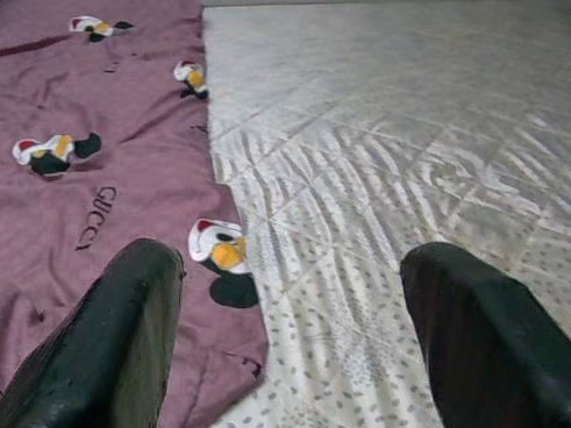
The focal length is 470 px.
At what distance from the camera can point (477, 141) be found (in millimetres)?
789

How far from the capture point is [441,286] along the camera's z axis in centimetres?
8.7

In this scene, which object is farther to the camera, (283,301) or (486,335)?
(283,301)

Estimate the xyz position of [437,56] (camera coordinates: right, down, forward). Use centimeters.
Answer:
(33.0, -34.2, 106.1)

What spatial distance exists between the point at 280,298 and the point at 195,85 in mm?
486

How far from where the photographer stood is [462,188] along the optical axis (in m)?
0.685

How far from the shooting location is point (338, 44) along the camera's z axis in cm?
109.5

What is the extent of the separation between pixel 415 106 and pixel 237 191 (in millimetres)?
403

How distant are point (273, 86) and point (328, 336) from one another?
57.1cm

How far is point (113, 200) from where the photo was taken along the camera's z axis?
1.886ft

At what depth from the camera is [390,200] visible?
0.655 m

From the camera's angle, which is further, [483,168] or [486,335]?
[483,168]

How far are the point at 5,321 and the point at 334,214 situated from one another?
39.6cm

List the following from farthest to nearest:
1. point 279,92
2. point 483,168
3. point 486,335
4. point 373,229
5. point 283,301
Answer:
1. point 279,92
2. point 483,168
3. point 373,229
4. point 283,301
5. point 486,335

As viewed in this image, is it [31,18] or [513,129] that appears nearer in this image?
[513,129]

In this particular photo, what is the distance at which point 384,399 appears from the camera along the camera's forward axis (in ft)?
1.404

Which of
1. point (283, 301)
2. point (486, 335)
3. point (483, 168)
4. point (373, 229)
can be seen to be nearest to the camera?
point (486, 335)

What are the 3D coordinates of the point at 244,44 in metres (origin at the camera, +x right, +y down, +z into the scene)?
(-0.092, -0.380, 1.075)

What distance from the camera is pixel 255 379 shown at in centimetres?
42.0

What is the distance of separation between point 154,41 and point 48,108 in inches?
11.87

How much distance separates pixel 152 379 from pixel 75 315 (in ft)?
0.062

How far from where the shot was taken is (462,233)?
611 millimetres

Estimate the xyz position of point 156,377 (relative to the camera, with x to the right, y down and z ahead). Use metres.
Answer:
(-0.022, 0.028, 0.080)
